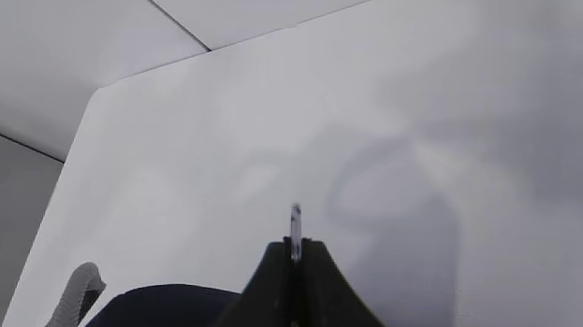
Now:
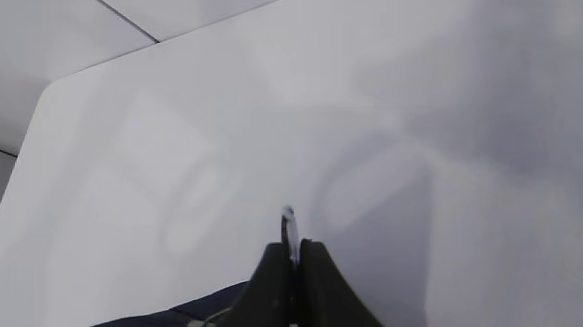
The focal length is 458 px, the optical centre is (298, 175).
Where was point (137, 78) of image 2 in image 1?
[189, 82]
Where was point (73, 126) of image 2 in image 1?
[126, 127]
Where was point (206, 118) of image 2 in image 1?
[259, 119]
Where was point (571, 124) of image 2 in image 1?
out of view
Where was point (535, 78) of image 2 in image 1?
out of view
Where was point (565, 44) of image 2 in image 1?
out of view
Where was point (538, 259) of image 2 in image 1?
out of view
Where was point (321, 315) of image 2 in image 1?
on the gripper
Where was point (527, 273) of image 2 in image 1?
out of view
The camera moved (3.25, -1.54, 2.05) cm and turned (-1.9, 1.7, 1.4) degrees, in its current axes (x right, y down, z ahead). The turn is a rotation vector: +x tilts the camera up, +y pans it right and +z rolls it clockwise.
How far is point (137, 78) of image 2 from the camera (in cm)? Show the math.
Same point in image 1: (189, 82)
Lens distortion: small
Without the rotation = (189, 82) rotated by (1.9, -1.7, -1.4) degrees = (171, 68)
Parallax in x = 171 - 137 = 34 px
Pixels from centre = 171 - 298 = -127 px
Depth = (focal length * move right - pixels from centre * move ahead) / parallax = (458 * 3.25 - (-127) * 2.05) / 34 = (1488.5 - (-260.35)) / 34 = 1748.85 / 34 = 51.4 cm
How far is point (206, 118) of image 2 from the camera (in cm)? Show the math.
Same point in image 1: (259, 119)
Lens distortion: small
Without the rotation = (259, 119) rotated by (1.9, -1.7, -1.4) degrees = (244, 104)
Parallax in x = 244 - 206 = 38 px
Pixels from centre = 244 - 298 = -54 px
Depth = (focal length * move right - pixels from centre * move ahead) / parallax = (458 * 3.25 - (-54) * 2.05) / 38 = (1488.5 - (-110.7)) / 38 = 1599.2 / 38 = 42.1 cm
